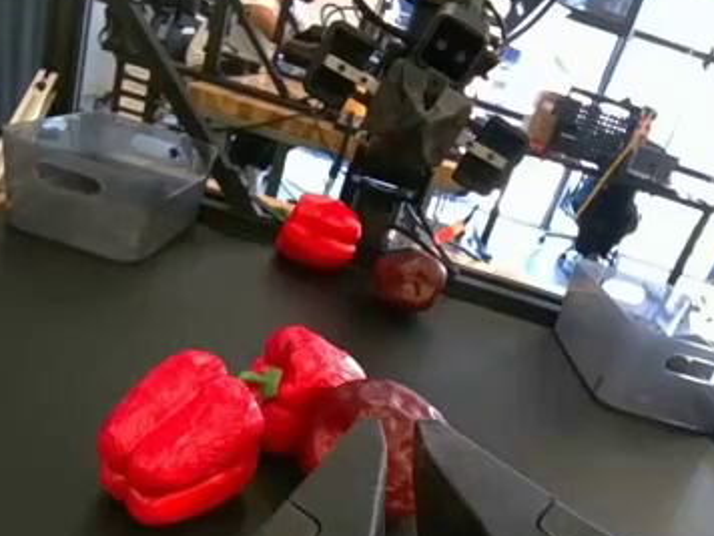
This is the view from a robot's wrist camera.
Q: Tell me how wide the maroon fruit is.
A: about 6.8 centimeters
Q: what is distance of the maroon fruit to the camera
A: about 63.4 centimeters
